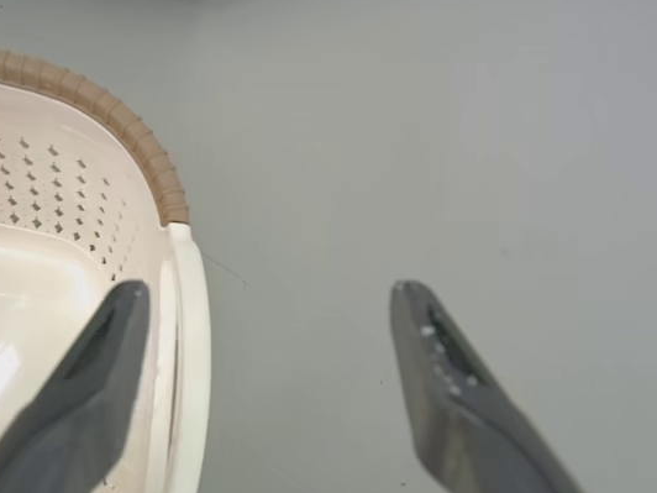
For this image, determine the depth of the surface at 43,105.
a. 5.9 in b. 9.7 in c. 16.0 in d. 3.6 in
b
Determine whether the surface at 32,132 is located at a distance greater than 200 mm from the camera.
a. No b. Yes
b
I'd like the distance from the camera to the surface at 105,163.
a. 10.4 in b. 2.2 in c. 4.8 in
a
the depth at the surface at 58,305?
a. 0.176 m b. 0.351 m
b
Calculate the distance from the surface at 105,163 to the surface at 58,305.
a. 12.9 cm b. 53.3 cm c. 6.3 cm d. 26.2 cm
a
